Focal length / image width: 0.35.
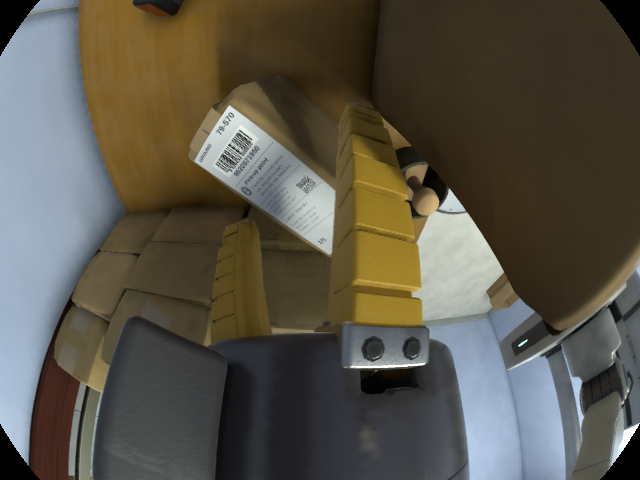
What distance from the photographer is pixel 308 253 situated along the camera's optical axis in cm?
25.6

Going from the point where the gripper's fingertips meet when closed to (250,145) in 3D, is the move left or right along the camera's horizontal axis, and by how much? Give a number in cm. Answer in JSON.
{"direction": "left", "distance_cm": 3.5}

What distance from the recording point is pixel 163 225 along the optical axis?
281 millimetres

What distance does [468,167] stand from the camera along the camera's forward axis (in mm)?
68

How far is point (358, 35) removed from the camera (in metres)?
0.162

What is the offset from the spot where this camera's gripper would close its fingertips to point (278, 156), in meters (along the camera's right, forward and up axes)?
(-0.022, -0.041, 0.021)

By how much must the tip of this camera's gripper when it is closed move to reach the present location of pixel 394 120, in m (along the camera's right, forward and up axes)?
(0.053, 0.004, 0.071)

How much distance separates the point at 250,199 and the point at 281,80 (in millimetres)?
134

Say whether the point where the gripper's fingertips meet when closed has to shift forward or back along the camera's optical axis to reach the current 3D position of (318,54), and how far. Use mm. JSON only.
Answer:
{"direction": "forward", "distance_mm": 39}

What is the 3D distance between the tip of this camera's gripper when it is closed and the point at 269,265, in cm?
12.5

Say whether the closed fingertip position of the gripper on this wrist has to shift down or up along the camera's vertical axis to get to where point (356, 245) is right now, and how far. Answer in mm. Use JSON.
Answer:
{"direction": "down", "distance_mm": 20}

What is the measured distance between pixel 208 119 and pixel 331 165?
6.8cm

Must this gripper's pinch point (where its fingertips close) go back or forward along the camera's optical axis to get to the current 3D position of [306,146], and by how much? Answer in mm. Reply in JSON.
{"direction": "back", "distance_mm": 35}

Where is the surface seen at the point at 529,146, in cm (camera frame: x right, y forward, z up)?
(5.7, 3.7, 2.5)

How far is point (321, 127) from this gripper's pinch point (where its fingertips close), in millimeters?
69

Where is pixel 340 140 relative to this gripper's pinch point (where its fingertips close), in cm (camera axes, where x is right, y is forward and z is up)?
(0.6, -5.6, 2.2)

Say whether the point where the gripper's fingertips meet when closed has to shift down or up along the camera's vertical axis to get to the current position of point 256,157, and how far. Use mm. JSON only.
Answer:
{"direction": "up", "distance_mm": 21}

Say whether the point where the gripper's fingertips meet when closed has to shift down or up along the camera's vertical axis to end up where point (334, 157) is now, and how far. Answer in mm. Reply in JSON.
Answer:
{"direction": "up", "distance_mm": 32}

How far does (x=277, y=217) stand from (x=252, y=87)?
3.05 inches

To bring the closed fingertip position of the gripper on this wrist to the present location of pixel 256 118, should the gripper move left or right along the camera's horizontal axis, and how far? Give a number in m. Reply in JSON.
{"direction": "left", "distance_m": 0.031}
